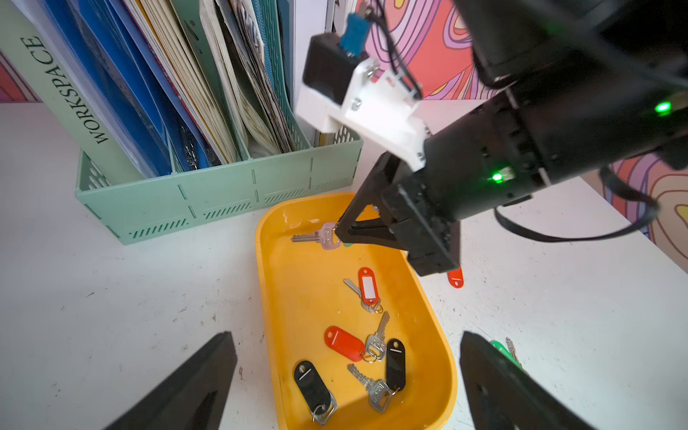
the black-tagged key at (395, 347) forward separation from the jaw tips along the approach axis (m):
0.124
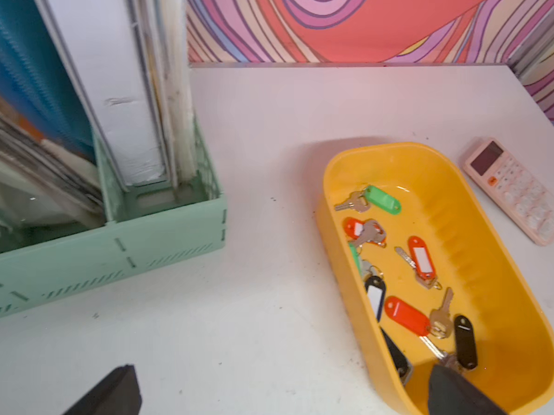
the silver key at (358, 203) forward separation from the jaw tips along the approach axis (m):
0.283
